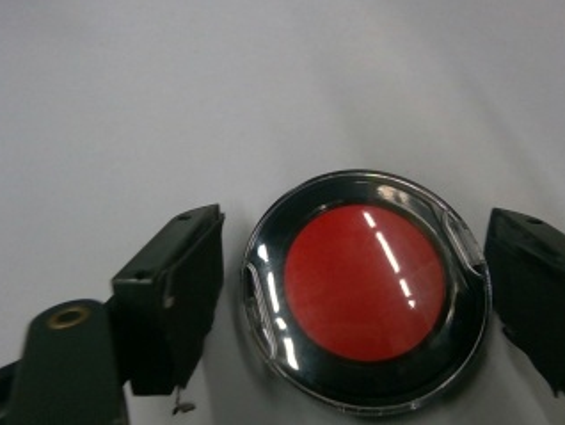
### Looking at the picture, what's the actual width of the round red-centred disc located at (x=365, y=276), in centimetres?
Side to side, the width of the round red-centred disc located at (x=365, y=276) is about 3.9 centimetres.

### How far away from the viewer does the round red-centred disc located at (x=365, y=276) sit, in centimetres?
The camera sees the round red-centred disc located at (x=365, y=276) at a depth of 9.6 centimetres.

